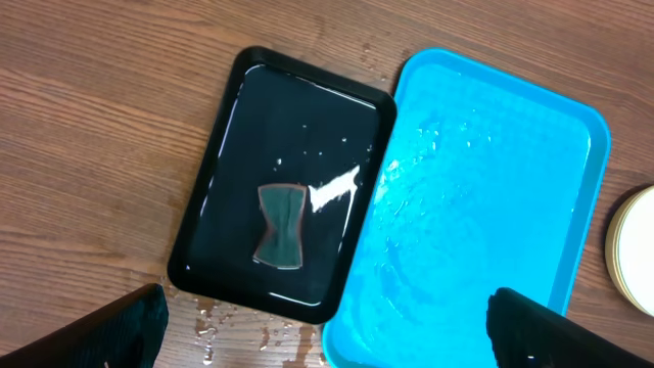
What's the sideways correction so the jaws line up with the black tray at column 302, row 128?
Options: right by 3.0 cm | left by 3.0 cm
-> left by 3.0 cm
Project the fingertip-to-black tray at column 302, row 128 vector onto the approach axis: how long is it?
Options: 59.7 cm | 31.1 cm
-> 31.1 cm
